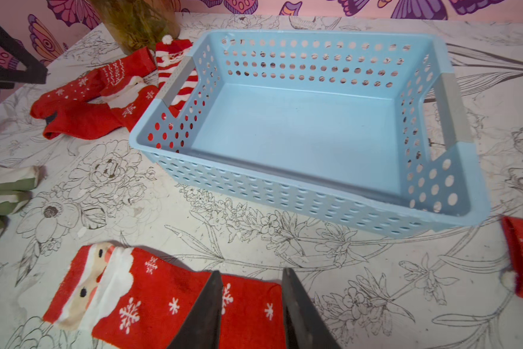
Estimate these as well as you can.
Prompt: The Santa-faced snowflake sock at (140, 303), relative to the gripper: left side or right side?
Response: Left.

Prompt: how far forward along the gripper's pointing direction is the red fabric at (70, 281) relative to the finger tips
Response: 0.076 metres.

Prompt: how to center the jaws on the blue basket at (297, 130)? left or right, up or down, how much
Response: Right 0.062 metres, up 0.003 metres.

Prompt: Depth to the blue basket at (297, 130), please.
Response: 0.284 metres.

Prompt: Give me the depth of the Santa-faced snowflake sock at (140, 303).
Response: 0.194 metres.

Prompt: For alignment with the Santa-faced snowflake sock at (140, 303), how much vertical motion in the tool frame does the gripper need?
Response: Down 0.109 metres.

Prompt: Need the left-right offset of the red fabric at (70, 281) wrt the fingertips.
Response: Left 0.193 metres.

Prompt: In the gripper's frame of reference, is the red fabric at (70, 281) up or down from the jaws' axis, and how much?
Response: Down 0.108 metres.

